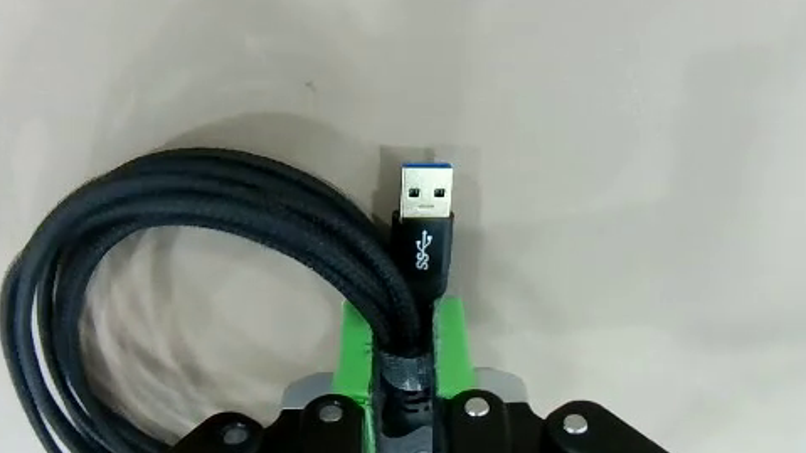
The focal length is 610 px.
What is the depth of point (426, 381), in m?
0.140
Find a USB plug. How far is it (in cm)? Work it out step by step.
Pixel: (424, 207)
Edge pixels: (419, 303), (423, 164)
Span in the image = sqrt((423 - 419)**2 + (303 - 164)**2) = 139 px
Real span ~ 3.4 cm
Depth = focal length * real span / span in the image = 610 * 3.4 / 139 = 14.9 cm
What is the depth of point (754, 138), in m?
0.150
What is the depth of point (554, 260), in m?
0.161
